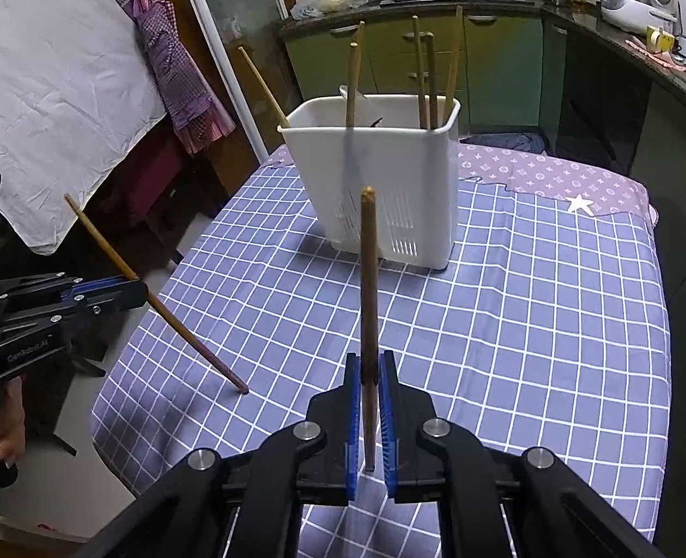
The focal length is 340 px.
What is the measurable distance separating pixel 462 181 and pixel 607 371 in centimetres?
28.7

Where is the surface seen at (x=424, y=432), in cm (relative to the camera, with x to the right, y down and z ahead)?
(2.0, 3.9, 7.8)

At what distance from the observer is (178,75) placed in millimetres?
966

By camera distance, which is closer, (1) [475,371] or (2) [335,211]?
(1) [475,371]

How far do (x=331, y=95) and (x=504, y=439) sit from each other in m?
1.794

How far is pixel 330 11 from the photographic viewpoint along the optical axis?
53.76 inches

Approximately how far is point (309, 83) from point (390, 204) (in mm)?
1631

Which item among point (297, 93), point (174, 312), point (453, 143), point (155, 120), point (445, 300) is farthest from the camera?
point (297, 93)

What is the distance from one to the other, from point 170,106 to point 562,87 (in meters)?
1.655

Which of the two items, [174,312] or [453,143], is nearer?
[453,143]

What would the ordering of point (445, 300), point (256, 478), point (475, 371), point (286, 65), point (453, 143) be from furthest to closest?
1. point (286, 65)
2. point (445, 300)
3. point (475, 371)
4. point (453, 143)
5. point (256, 478)

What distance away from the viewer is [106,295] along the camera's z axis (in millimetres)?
171

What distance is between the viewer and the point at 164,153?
126.6 cm

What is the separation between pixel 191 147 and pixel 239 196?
1006 mm

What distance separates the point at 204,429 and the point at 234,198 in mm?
357

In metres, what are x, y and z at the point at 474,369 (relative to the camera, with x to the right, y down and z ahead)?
(0.109, 0.075, 0.258)

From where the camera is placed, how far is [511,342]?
0.861ft

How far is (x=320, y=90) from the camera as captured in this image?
160.2cm

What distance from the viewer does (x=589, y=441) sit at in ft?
0.621

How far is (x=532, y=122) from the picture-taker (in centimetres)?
151.3

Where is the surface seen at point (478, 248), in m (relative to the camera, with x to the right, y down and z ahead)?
(0.141, -0.032, 0.331)

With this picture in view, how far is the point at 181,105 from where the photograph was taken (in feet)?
3.491
